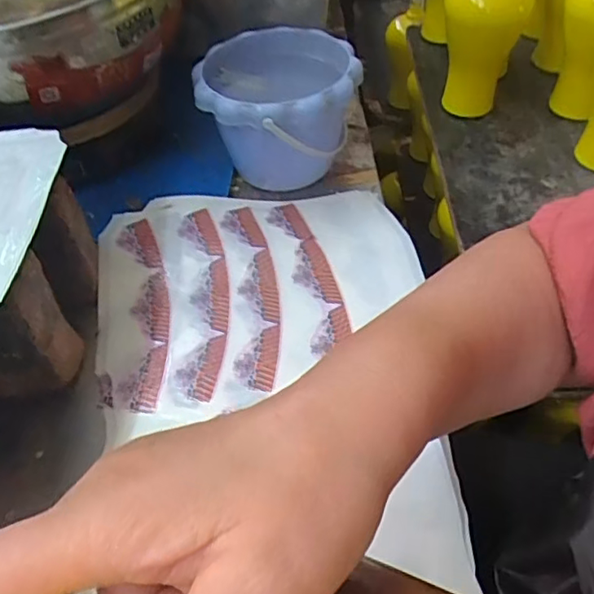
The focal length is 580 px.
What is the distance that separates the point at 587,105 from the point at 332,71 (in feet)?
1.297

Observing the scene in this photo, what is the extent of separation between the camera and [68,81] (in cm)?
47.7

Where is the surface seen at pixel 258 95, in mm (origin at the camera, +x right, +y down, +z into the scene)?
(-41, -218, 624)

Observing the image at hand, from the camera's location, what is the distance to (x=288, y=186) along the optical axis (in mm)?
606

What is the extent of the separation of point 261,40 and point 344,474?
53.8 centimetres

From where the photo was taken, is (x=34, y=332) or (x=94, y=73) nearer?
(x=34, y=332)

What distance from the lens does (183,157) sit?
0.608 metres

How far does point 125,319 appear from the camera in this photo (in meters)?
0.499

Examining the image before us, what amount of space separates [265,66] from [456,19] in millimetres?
236

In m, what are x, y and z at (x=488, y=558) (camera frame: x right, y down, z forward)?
(0.124, 0.170, 0.373)

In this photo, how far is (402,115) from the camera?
4.191 feet

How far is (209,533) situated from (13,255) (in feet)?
0.942

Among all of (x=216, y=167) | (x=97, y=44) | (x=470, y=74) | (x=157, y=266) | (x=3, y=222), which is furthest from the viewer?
(x=470, y=74)

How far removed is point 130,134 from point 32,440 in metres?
0.319

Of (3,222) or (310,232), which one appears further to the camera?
(310,232)

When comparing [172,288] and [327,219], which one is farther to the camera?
[327,219]

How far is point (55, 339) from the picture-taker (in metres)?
0.420

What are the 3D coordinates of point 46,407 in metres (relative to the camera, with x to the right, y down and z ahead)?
(-0.194, 0.086, 0.444)

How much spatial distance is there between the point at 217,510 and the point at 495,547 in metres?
0.298

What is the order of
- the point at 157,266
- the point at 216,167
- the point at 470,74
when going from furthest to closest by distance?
1. the point at 470,74
2. the point at 216,167
3. the point at 157,266

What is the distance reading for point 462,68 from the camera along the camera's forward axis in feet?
2.724

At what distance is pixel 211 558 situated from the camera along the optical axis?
14.0 cm

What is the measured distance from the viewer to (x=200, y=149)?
60.8cm
